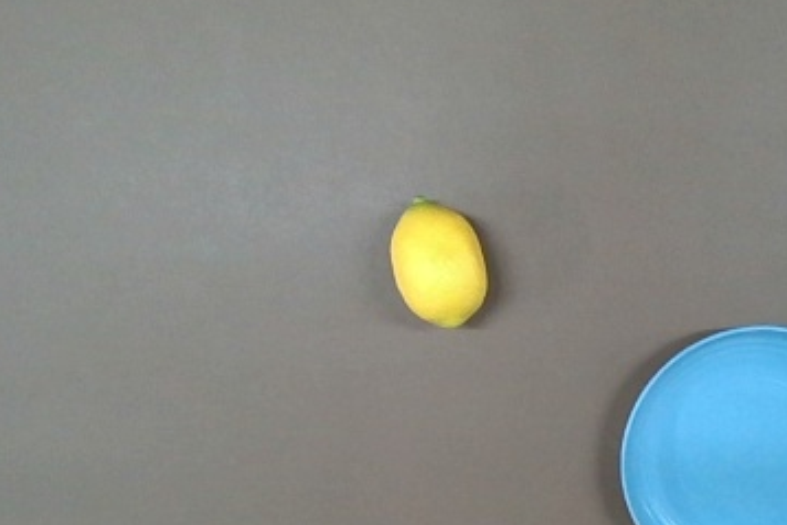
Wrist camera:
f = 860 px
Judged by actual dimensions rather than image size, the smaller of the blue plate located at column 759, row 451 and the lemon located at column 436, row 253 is the lemon.
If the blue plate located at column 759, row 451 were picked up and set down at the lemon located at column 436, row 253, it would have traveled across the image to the left.
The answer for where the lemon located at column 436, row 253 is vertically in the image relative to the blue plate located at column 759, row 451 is up.
